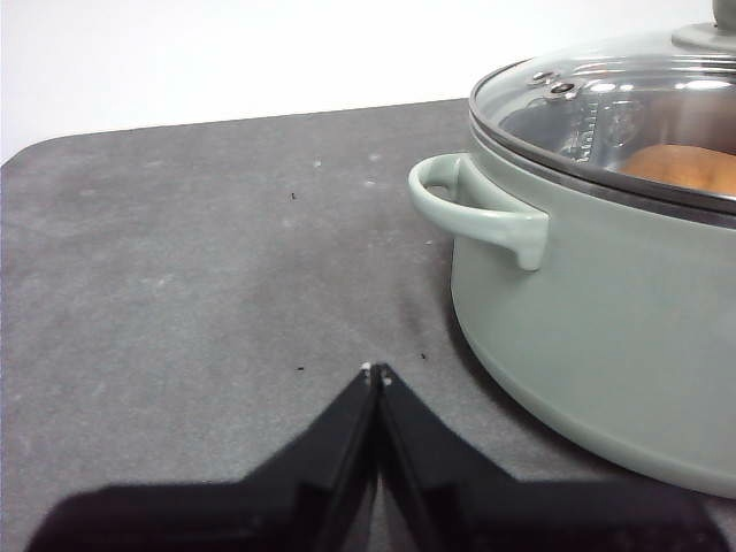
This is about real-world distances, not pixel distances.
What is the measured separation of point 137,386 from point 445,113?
55.1cm

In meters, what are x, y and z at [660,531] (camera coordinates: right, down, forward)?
(0.028, 0.025, 0.052)

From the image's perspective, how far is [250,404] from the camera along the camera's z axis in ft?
0.933

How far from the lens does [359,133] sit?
65.3 cm

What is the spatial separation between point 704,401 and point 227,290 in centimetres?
29.6

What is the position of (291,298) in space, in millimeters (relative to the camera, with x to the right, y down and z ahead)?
(-60, 15, 365)

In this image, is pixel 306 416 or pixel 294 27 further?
pixel 294 27

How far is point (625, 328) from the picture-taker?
0.625 feet

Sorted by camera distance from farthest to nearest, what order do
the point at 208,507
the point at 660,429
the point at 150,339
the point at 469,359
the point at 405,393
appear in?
the point at 150,339
the point at 469,359
the point at 660,429
the point at 405,393
the point at 208,507

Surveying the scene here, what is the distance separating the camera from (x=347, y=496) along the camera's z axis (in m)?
0.086

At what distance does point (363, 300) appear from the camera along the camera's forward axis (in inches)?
14.12

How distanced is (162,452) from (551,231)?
0.211 meters

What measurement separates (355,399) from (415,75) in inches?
27.93

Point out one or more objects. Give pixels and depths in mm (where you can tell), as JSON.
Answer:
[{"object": "seated lid", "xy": [621, 109]}, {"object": "pot", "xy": [598, 311], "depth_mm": 195}, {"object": "handle", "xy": [477, 207]}, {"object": "potato", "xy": [690, 170], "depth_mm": 274}]

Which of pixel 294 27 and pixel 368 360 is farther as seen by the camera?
pixel 294 27

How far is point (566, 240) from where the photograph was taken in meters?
0.195

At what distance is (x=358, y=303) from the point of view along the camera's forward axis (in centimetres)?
35.8

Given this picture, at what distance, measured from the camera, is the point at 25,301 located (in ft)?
1.235
